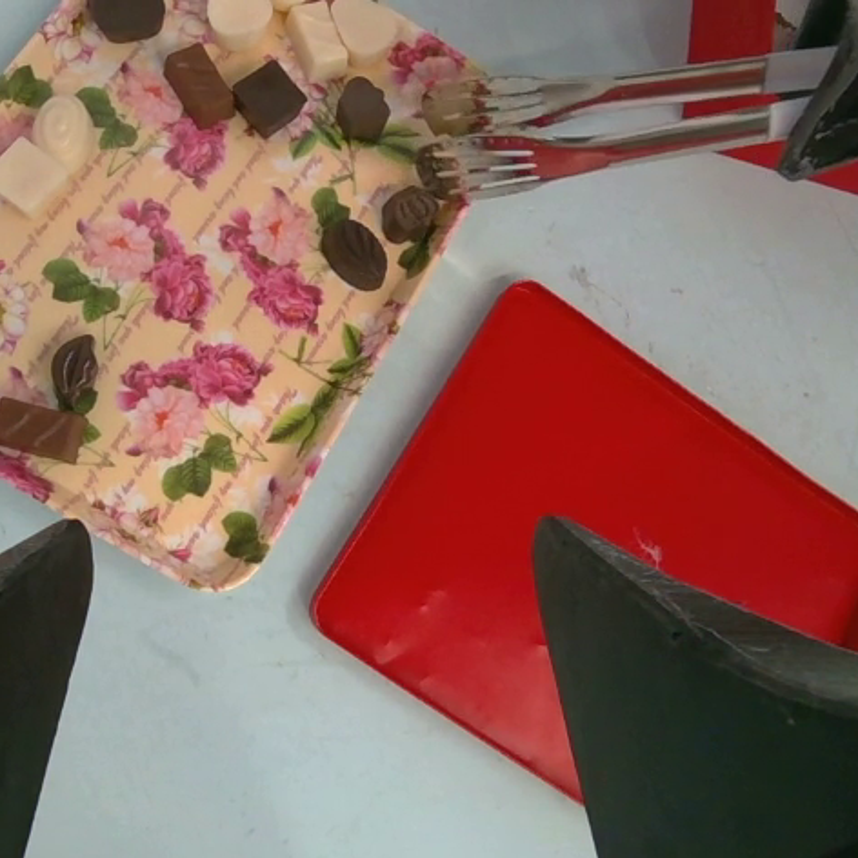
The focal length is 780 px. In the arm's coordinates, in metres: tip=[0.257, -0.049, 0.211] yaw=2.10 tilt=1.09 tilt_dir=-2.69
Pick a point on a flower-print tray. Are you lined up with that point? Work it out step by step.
Flower-print tray: at (169, 264)
Where the gripper would land, going straight down: (245, 566)
Gap right in the image: about -0.037 m
Gap up in the image: about 0.137 m
Image right, in the arm's axes = (cos(yaw), sin(yaw)) = (cos(2.10), sin(2.10)) = (-0.505, 0.863)
Image up, in the arm's axes = (-sin(yaw), cos(yaw)) = (-0.863, -0.505)
Move = gap right * image right + gap up * image up = -0.037 * (-0.505, 0.863) + 0.137 * (-0.863, -0.505) = (-0.100, -0.101) m
New position = tip + move = (0.257, -0.049) + (-0.100, -0.101) = (0.157, -0.150) m
Distance to move = sqrt((-0.100)^2 + (-0.101)^2) = 0.142 m
Lined up (within 0.02 m)? 0.142 >= 0.02, so no
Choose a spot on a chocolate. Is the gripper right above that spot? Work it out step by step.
Chocolate: at (206, 99)
Where the gripper would land, going straight down: (245, 566)
Gap right in the image: about -0.023 m
Gap up in the image: about 0.216 m
Image right, in the arm's axes = (cos(yaw), sin(yaw)) = (cos(2.10), sin(2.10)) = (-0.505, 0.863)
Image up, in the arm's axes = (-sin(yaw), cos(yaw)) = (-0.863, -0.505)
Move = gap right * image right + gap up * image up = -0.023 * (-0.505, 0.863) + 0.216 * (-0.863, -0.505) = (-0.175, -0.129) m
New position = tip + move = (0.257, -0.049) + (-0.175, -0.129) = (0.082, -0.178) m
Distance to move = sqrt((-0.175)^2 + (-0.129)^2) = 0.217 m
Lined up (within 0.02 m)? 0.217 >= 0.02, so no
